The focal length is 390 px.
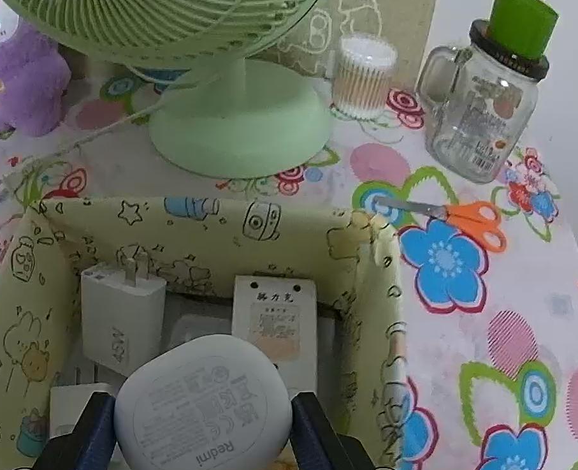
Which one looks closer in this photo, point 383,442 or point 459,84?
point 383,442

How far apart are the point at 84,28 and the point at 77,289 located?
16.8 centimetres

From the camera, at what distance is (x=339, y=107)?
39.3 centimetres

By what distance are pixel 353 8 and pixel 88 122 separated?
1.008 feet

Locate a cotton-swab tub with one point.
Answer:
[362, 77]

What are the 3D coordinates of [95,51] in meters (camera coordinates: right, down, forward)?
(-0.116, -0.125, 0.213)

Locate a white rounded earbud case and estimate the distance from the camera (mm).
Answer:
(203, 418), 96 mm

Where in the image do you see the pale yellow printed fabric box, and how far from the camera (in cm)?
[2, 326], 15.2 cm

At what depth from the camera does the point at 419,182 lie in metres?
0.35

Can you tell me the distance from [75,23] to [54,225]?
0.12 metres

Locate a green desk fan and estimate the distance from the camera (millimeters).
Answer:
[238, 122], 341 millimeters

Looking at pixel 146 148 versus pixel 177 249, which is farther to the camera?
pixel 146 148

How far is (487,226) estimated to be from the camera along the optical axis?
0.33m

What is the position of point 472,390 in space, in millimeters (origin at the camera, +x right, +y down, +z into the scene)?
(136, 101, 242)

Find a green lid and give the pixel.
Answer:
[524, 22]

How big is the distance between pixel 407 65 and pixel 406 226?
22.0 cm

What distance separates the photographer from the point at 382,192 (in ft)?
1.10

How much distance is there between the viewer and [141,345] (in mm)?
197

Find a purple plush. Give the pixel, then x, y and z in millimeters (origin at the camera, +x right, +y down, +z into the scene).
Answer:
(15, 51), at (-250, -197, 289)

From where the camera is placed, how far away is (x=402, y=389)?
143 millimetres

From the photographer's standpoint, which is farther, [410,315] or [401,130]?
[401,130]

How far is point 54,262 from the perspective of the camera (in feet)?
0.65

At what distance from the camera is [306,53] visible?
0.42 m
